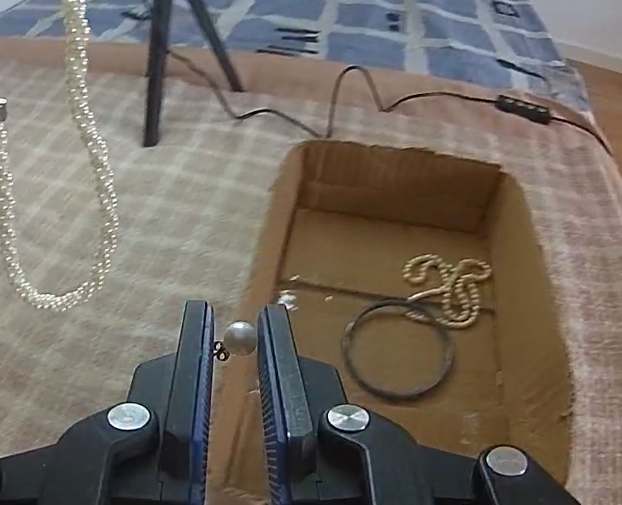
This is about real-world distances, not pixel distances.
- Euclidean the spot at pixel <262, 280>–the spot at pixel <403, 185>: 6 inches
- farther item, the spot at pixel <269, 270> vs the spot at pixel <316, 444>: The spot at pixel <269, 270>
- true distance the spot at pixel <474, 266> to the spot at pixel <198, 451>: 13 inches
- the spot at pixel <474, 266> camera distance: 15 inches
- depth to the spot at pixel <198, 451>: 3 inches
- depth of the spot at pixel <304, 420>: 3 inches
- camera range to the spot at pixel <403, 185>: 15 inches
